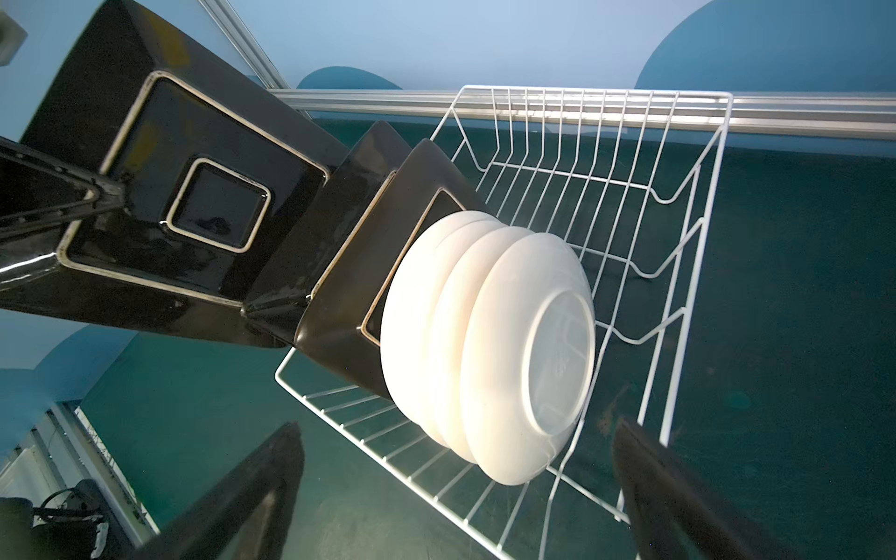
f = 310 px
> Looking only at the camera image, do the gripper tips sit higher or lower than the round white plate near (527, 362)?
lower
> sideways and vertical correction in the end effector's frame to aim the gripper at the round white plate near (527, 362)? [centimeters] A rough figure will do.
right 6 cm and down 8 cm
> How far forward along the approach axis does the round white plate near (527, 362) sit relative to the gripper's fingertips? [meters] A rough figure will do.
0.11 m
